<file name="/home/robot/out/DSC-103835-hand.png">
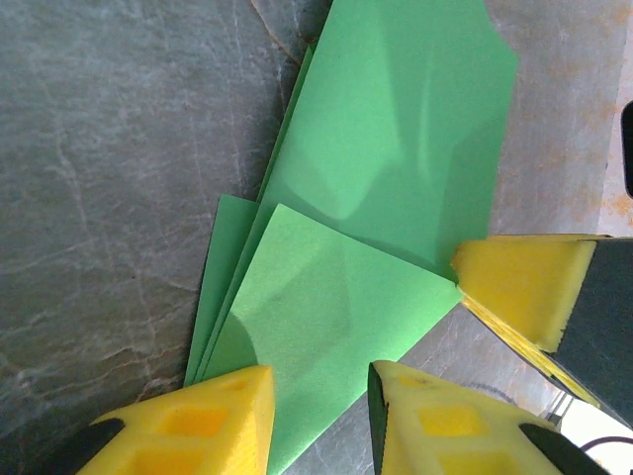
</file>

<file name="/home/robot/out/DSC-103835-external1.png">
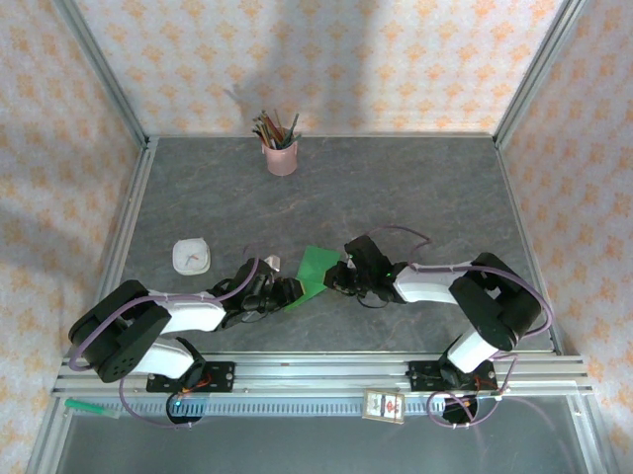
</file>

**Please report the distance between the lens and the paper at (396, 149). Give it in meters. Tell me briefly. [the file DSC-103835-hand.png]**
The distance from the camera to the paper at (396, 149) is 0.116 m.

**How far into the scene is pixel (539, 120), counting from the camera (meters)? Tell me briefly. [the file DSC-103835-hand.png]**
The distance between the lens and pixel (539, 120) is 0.263 m.

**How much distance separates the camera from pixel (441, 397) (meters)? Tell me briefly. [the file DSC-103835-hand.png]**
The camera is separated from pixel (441, 397) by 0.071 m.

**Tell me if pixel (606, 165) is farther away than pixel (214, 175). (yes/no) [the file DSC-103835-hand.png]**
yes

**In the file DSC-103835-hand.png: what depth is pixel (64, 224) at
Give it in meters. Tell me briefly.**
Pixel (64, 224) sits 0.063 m from the camera.

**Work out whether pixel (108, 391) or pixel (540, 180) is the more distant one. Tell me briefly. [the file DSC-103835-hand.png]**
Of pixel (108, 391) and pixel (540, 180), the one farther from the camera is pixel (540, 180).

